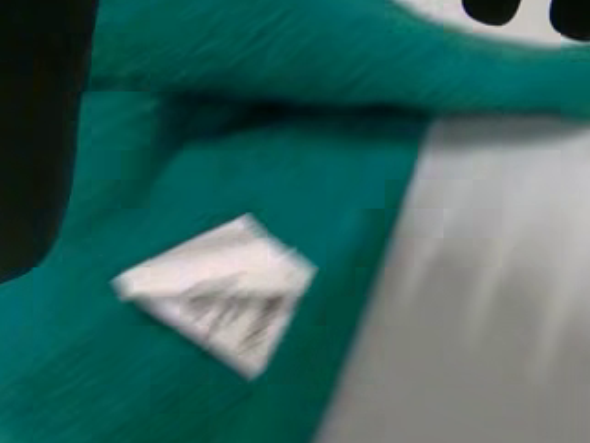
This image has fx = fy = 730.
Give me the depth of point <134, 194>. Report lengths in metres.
0.242
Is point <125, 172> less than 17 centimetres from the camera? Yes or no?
No.
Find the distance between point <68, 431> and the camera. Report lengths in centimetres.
17.8
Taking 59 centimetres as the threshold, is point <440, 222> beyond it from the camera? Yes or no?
No.
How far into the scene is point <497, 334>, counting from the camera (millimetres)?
223
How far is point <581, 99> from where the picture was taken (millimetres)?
322
